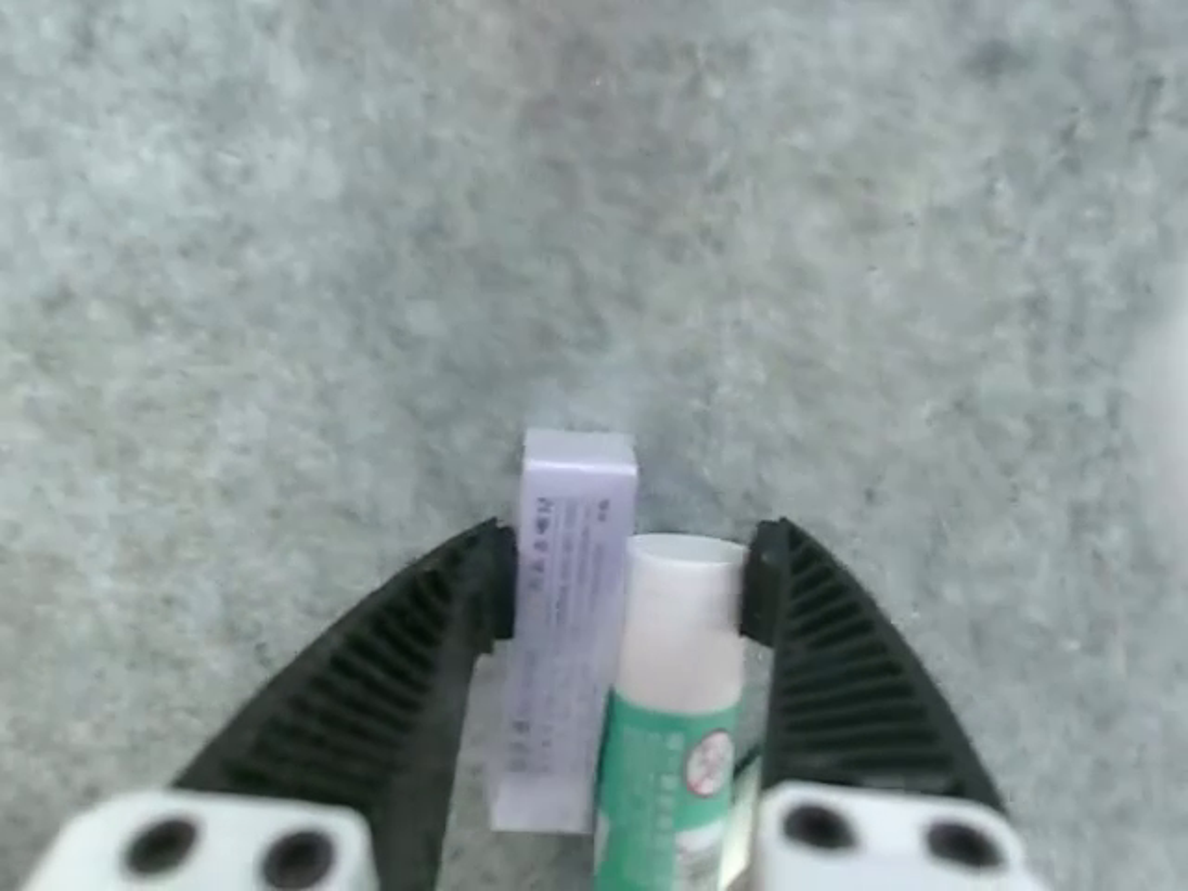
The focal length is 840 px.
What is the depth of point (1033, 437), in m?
0.12
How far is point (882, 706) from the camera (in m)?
0.09
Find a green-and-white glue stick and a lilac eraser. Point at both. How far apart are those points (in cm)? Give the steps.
Green-and-white glue stick: at (672, 706), depth ~ 12.0 cm
Lilac eraser: at (567, 613), depth ~ 11.9 cm
Difference in the image plane ~ 2.0 cm
Depth difference = 12.0 - 11.9 = 0.1 cm
Straight-line distance = sqrt(difference in the image plane**2 + depth difference**2) = sqrt(2.0**2 + 0.1**2) = 2.0 cm
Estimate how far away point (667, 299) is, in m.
0.12
